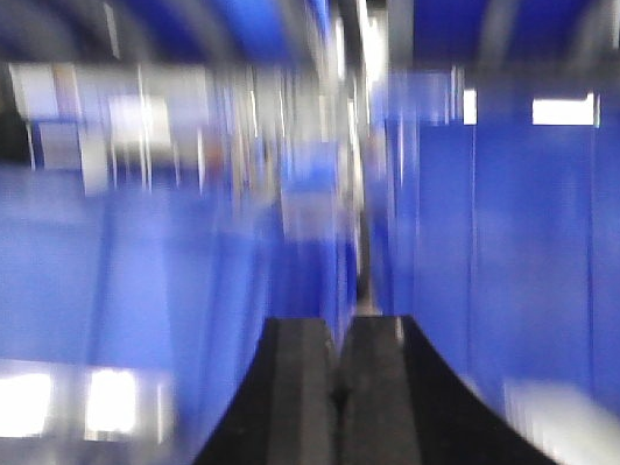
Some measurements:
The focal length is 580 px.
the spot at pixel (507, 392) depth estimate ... 24.3 inches.
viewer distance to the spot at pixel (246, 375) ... 3.9 inches.
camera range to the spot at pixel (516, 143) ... 25.6 inches.
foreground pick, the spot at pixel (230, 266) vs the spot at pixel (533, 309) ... The spot at pixel (230, 266).
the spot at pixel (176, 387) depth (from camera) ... 18.1 inches.
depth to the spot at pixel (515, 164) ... 25.4 inches.
